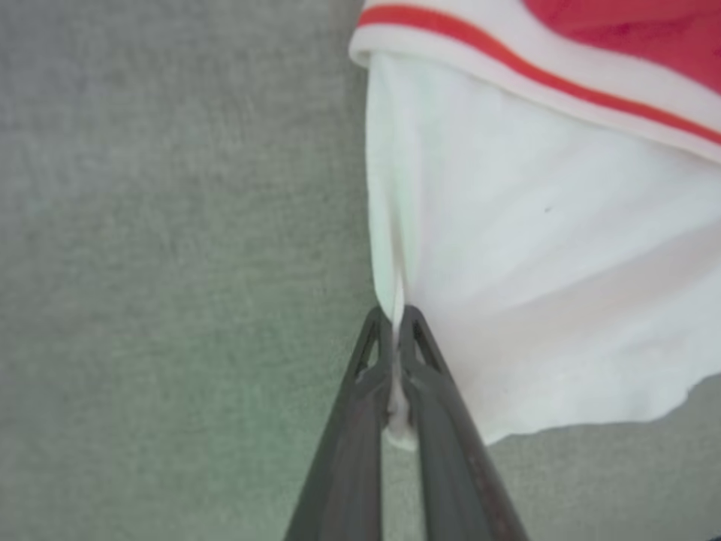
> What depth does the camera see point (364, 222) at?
Roughly 9.3 cm
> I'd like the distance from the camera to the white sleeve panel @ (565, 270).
Roughly 9.6 cm
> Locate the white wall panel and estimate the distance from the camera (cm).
I can't find the white wall panel in this picture.
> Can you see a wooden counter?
No
